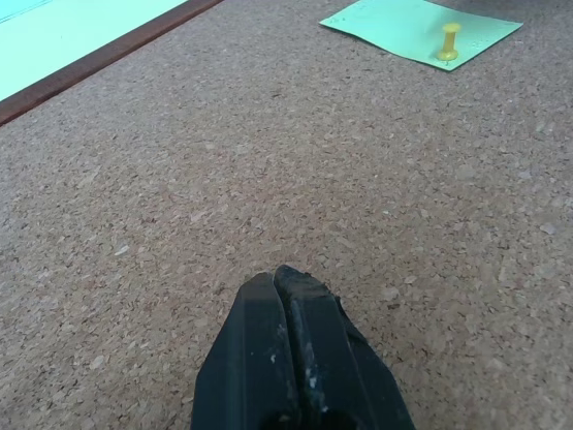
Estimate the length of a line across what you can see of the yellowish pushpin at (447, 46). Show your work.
Actual size: about 1.5 cm
Edges: (446, 60), (450, 22)
Size in pixels = sqrt((450 - 446)^2 + (60 - 22)^2) = 38 px
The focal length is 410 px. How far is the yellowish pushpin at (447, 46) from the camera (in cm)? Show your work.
Distance from the camera = focal length * actual size / size in pixels = 410 * 1.5 / 38 = 16.2 cm
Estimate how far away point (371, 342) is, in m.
0.095
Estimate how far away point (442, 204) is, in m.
0.119
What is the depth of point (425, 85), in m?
0.158
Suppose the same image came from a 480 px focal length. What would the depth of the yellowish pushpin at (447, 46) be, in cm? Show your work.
Distance from the camera = focal length * actual size / size in pixels = 480 * 1.5 / 38 = 18.9 cm
